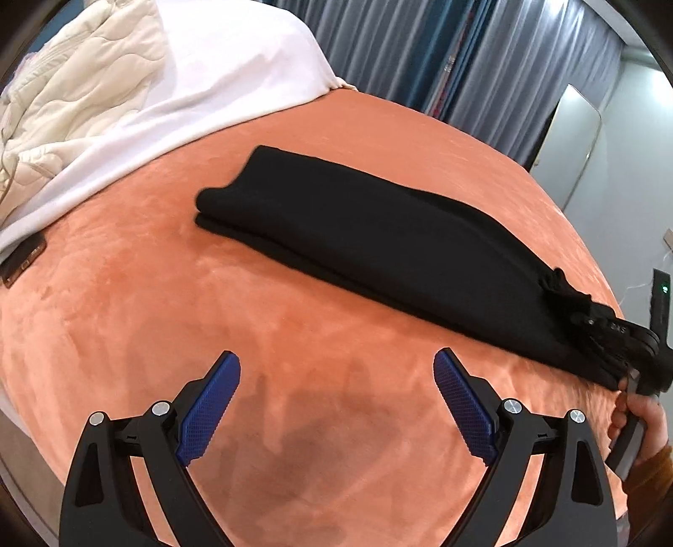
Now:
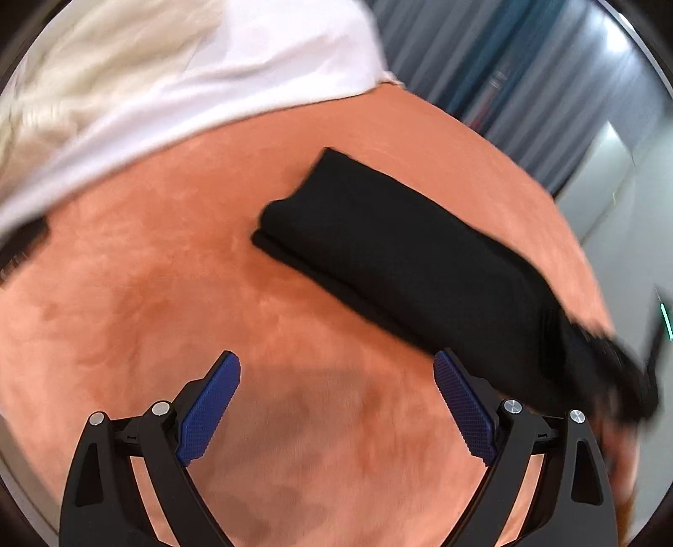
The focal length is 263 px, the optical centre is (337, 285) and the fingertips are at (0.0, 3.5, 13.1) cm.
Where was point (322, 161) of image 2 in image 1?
[253, 155]
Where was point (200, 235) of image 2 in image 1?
[156, 225]
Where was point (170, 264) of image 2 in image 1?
[132, 246]
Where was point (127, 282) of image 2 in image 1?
[102, 262]
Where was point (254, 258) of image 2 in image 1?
[199, 235]
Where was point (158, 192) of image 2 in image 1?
[126, 203]
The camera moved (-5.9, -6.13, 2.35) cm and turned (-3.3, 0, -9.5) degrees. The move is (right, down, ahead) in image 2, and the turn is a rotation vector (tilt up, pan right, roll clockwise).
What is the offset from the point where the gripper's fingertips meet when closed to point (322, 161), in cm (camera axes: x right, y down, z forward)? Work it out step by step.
Same point in image 1: (253, 155)
Lens distortion: too large to triangulate
Depth by eye ≈ 25.3 cm
Right of the camera ≈ -1.5 cm
Down from the camera ≈ -12.9 cm
From the fingertips = (right, down, depth) - fingertips = (-1.5, -12.9, 25.3) - (0.0, 3.5, 13.1) = (-1.5, -16.4, 12.2) cm
Between the fingers? no
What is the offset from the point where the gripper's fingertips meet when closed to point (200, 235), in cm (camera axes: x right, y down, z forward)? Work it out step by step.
Same point in image 1: (156, 225)
Lens distortion: too large to triangulate
Depth by eye ≈ 18.5 cm
Right of the camera ≈ -10.8 cm
Down from the camera ≈ -3.9 cm
From the fingertips = (right, down, depth) - fingertips = (-10.8, -3.9, 18.5) - (0.0, 3.5, 13.1) = (-10.8, -7.4, 5.4) cm
Between the fingers? no
